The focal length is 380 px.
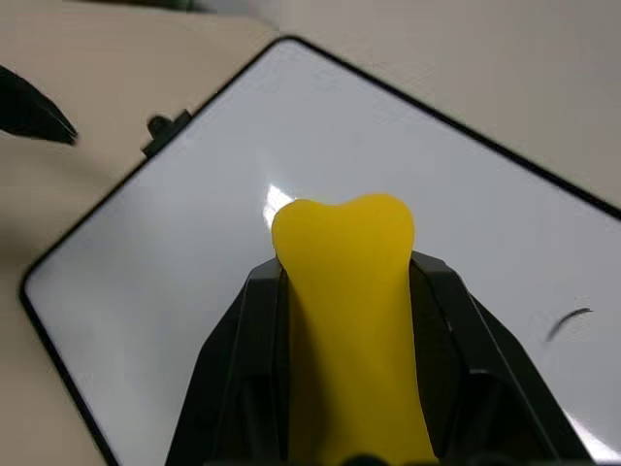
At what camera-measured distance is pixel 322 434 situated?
82mm

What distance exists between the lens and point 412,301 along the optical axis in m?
0.085

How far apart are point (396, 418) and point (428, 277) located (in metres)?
0.031

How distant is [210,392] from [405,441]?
4.6 centimetres

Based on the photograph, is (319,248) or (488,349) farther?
(319,248)

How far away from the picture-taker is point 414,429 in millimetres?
80

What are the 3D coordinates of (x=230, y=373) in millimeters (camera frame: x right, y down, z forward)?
(-12, 23, 62)

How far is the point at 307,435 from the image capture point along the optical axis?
0.082 m

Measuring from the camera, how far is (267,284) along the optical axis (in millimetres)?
81

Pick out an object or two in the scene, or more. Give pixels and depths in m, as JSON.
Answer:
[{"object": "eraser", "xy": [352, 291], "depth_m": 0.087}]

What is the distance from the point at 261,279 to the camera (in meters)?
0.084

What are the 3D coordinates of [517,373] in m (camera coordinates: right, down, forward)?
(0.034, 0.023, 0.061)

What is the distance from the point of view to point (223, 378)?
61 mm

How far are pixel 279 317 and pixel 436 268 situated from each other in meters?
0.036

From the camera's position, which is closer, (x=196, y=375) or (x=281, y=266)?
(x=196, y=375)

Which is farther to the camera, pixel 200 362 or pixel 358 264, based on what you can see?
pixel 358 264

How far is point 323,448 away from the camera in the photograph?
0.267 ft
